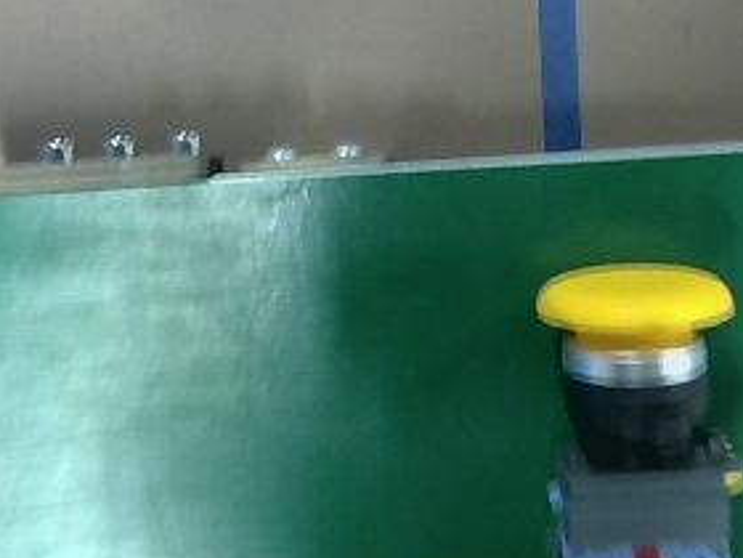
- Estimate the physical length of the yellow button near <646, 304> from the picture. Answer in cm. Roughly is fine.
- ~4 cm
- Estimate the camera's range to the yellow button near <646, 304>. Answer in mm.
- ~259 mm
